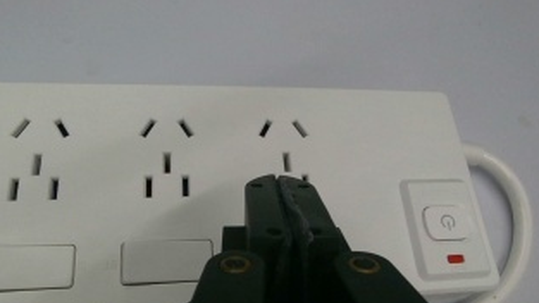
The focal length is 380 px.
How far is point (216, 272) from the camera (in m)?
0.070
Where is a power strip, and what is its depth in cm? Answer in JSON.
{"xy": [64, 185], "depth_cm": 12.6}
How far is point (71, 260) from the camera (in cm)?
11.7
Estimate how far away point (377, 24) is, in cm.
20.0
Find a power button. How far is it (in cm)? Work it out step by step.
Location: (445, 217)
Endpoints: (446, 205), (446, 240)
Size in the image = 240 - 205 = 35 px
Physical size ≈ 1.3 cm
Depth = focal length * physical size / size in the image = 380 * 1.3 / 35 = 14.1 cm
